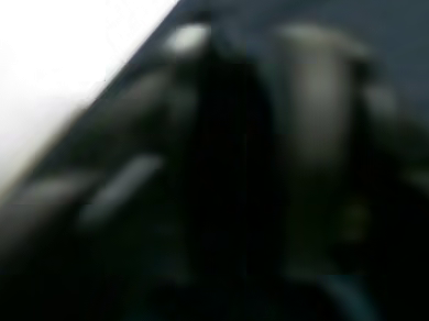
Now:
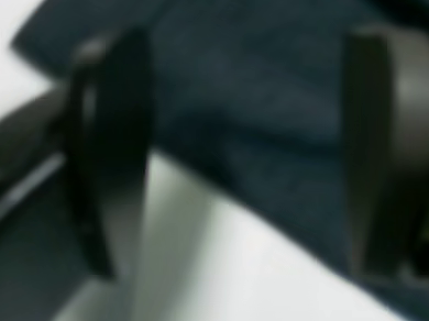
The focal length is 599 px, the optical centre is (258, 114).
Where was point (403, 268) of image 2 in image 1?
on the gripper
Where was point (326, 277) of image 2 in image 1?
out of view
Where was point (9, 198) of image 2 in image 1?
on the gripper
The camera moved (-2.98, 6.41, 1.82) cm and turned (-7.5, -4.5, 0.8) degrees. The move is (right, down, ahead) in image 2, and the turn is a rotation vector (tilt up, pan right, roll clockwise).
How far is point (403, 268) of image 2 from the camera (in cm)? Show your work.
Same point in image 1: it moves with the camera, so can't triangulate
Depth by eye ~ 9.5 cm
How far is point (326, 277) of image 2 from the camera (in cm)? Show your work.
Same point in image 1: out of view, so can't triangulate
Depth by eye ~ 16.4 cm
